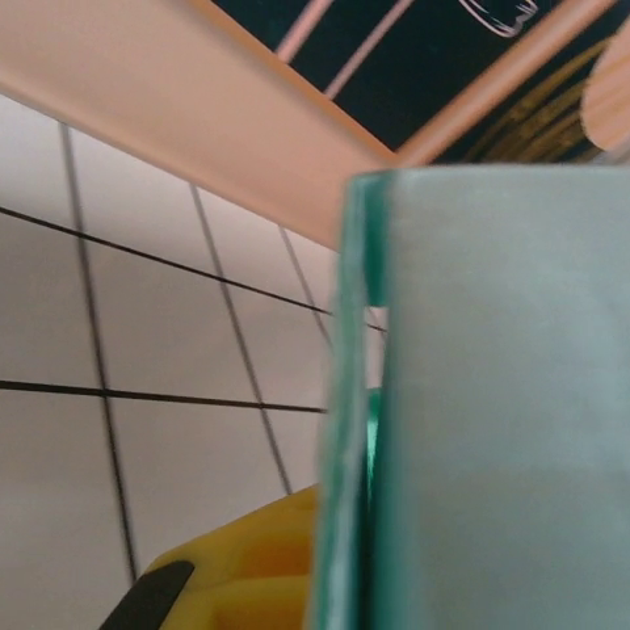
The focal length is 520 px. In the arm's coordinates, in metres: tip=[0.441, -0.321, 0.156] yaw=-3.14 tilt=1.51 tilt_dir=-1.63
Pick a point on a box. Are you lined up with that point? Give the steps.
Box: pixel (572, 420)
Where the gripper would land, going straight down: (367, 507)
Error right in the image ≈ -0.002 m
Error up in the image ≈ -0.009 m (measured parallel to the ground, though from here the point appears above the landing spot)
Image right, in the arm's axes = (cos(yaw), sin(yaw)) = (cos(-3.14), sin(-3.14)) = (-1.000, -0.002)
Image up, in the arm's axes = (-sin(yaw), cos(yaw)) = (0.002, -1.000)
Move = error right × image right + error up × image up = -0.002 × (-1.000, -0.002) + (-0.009) × (0.002, -1.000) = (0.002, 0.009) m
Target = tip + move = (0.441, -0.321) + (0.002, 0.009) = (0.443, -0.312) m
Distance to move = √(0.002² + 0.009²) = 0.009 m
Lined up (within 0.02 m)? 0.009 < 0.02, so yes
